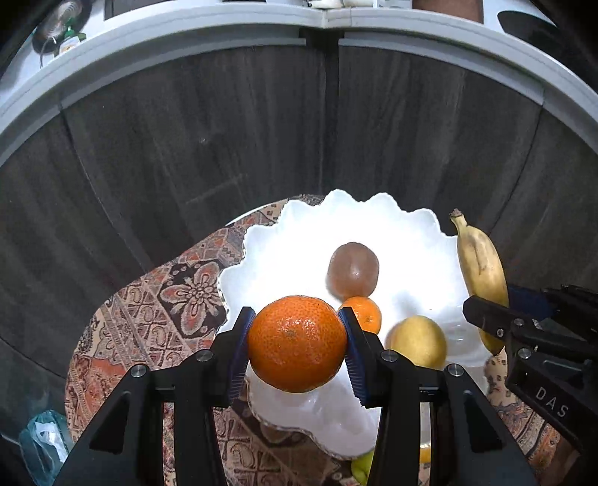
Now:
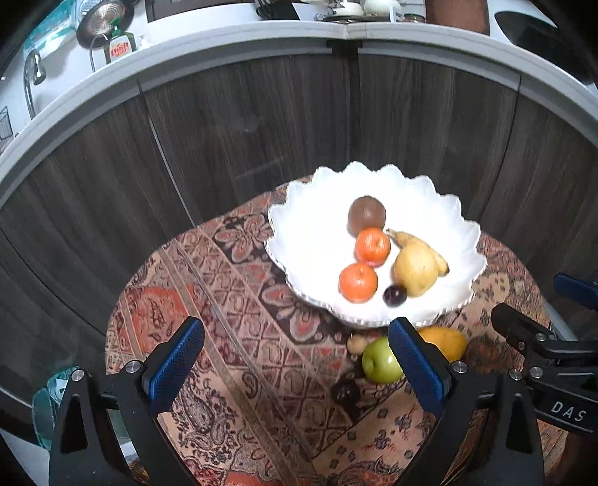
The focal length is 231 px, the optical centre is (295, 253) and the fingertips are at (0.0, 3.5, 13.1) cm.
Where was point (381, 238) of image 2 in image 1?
[372, 312]
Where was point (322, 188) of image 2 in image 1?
[293, 230]
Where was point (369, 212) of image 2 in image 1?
[357, 269]
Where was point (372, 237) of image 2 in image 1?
[361, 311]
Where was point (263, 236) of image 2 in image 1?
[217, 297]
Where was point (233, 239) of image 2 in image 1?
[182, 300]
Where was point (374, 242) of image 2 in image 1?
[363, 317]
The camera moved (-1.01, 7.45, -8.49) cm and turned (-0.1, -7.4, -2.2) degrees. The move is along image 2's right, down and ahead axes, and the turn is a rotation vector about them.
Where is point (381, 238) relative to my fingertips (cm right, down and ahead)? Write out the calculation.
Match in image 1: (372, 312)
Lens distortion: small
Corrected for the turn = (372, 312) rotated by (0.1, 7.4, 2.2) degrees = (404, 318)
Shift in y = 318 - 238 = 80 px
Pixels from centre = 318 - 253 = 65 px
Depth = (focal length · move down - pixels from centre · move ahead) / shift = (231 · 7.45 - 65 · (-8.49)) / 80 = (1720.95 - (-551.85)) / 80 = 2272.8 / 80 = 28.4 cm
Right of the camera ≈ 11.1 cm
Down from the camera ≈ -2.0 cm
Offset = (right, down, depth) - fingertips = (11.1, -2.0, 28.4) - (0.0, 3.5, 13.1) = (11.1, -5.5, 15.3) cm
Would closing now pinch that exact spot? no
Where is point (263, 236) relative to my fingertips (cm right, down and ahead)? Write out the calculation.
Match in image 1: (217, 297)
Lens distortion: small
Corrected for the turn = (217, 297) rotated by (0.1, 7.4, 2.2) degrees = (247, 293)
Shift in y = 293 - 236 = 57 px
Pixels from centre = 293 - 253 = 40 px
Depth = (focal length · move down - pixels from centre · move ahead) / shift = (231 · 7.45 - 40 · (-8.49)) / 57 = (1720.95 - (-339.6)) / 57 = 2060.55 / 57 = 36.2 cm
Right of the camera = (x - centre x) · depth / focal length = (263 - 295) · 36.2 / 231 = -5.0 cm
Down from the camera = (y - centre y) · depth / focal length = (236 - 253) · 36.2 / 231 = -2.7 cm
Offset = (right, down, depth) - fingertips = (-5.0, -2.7, 36.2) - (0.0, 3.5, 13.1) = (-5.0, -6.2, 23.1) cm
Would closing now pinch that exact spot? no
